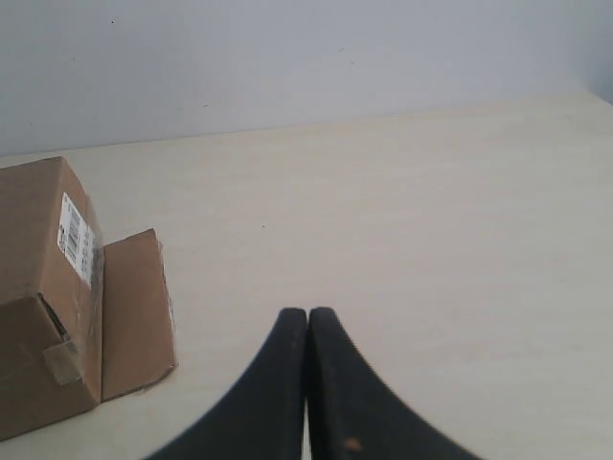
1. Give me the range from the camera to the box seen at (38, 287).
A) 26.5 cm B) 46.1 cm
A
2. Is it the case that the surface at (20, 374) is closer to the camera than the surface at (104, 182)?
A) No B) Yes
B
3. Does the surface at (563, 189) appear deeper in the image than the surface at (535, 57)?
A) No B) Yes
A
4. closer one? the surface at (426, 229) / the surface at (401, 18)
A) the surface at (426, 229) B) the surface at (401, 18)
A
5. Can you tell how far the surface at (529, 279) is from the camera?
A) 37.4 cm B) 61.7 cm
A
